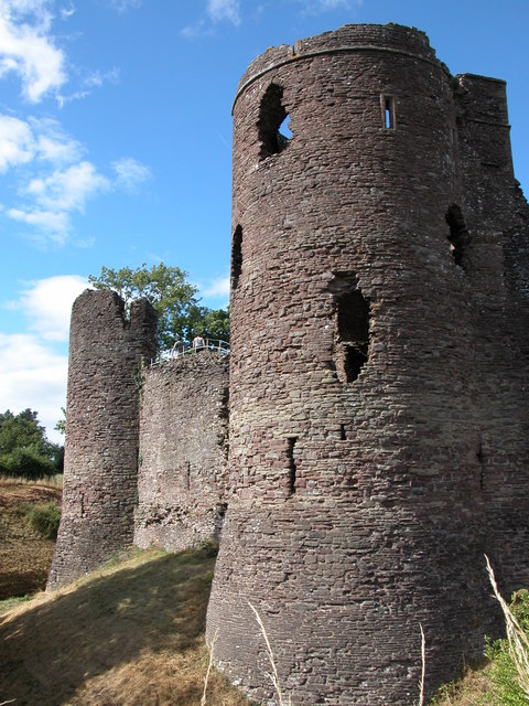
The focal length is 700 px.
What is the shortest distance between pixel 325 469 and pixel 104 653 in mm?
5995

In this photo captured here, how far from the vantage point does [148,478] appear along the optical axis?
20.1m

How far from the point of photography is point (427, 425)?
431 inches

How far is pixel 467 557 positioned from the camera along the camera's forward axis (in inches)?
422

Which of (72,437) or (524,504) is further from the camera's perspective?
(72,437)

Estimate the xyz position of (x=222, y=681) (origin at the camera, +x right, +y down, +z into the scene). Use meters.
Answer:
(-0.66, 5.08, 10.84)

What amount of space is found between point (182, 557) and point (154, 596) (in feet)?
6.90

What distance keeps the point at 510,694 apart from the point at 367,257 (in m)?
6.95

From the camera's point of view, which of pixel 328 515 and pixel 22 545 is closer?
pixel 328 515

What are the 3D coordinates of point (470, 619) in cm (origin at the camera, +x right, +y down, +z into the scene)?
(304, 394, 1037)

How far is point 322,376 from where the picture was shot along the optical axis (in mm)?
11070

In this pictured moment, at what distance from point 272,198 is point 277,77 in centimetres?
235

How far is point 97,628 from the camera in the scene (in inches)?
571

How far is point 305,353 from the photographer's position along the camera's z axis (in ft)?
37.0

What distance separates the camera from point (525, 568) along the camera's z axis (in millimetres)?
12008

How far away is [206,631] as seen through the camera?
1209 cm

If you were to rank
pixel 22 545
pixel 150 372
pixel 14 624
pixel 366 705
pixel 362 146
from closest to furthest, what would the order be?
pixel 366 705
pixel 362 146
pixel 14 624
pixel 150 372
pixel 22 545

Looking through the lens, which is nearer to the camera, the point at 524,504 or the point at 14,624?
the point at 524,504

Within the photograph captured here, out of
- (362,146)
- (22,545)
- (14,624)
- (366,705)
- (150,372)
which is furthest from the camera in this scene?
(22,545)

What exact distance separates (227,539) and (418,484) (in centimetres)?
347

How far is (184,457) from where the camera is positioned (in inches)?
733

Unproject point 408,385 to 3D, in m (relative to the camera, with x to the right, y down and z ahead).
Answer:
(2.26, 0.51, 10.98)

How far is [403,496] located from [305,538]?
1.60m
